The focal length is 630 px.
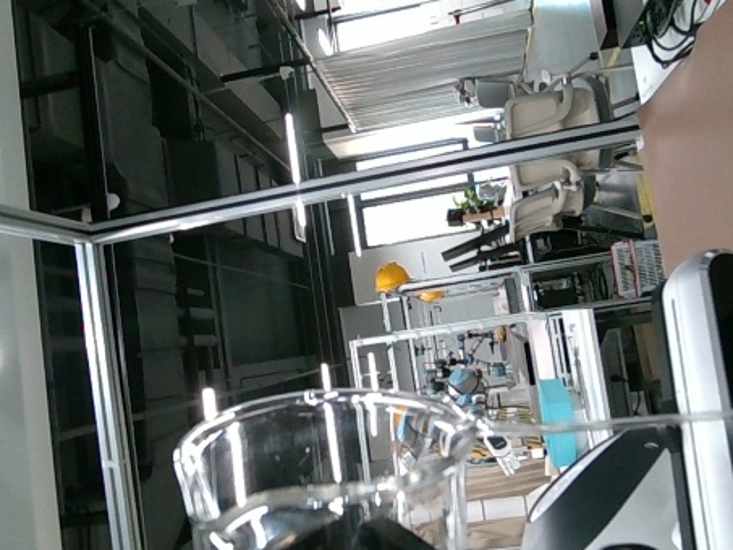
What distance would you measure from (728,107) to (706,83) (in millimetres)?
73

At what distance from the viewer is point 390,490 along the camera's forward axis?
0.326 ft

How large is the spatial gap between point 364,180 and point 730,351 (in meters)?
1.030

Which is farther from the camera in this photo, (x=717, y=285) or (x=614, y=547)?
(x=717, y=285)

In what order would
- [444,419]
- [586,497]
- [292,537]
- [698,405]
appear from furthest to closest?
[586,497]
[698,405]
[444,419]
[292,537]

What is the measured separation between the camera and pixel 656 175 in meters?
1.119

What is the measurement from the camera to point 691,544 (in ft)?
0.809

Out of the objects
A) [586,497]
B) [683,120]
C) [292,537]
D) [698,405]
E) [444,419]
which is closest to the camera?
[292,537]

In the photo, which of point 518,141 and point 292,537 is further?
point 518,141

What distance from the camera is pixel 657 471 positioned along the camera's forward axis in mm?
346

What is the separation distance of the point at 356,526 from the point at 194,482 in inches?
1.25

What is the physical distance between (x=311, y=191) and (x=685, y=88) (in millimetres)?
688

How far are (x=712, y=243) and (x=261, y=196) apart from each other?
32.24 inches

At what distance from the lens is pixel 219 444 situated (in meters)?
0.121

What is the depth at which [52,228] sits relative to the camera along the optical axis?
1279 mm

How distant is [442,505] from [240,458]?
1.70 inches

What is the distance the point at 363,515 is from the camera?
3.84 inches

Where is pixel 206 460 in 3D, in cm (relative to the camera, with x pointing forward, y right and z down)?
(11.6, -2.9, 3.4)

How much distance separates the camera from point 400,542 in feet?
0.322

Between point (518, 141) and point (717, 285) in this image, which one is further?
point (518, 141)

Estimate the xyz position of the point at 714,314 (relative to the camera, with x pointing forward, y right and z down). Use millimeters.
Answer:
(251, 144, 16)

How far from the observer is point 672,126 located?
0.996 m

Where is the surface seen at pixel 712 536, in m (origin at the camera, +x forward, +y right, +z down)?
(0.232, 0.135, 0.102)
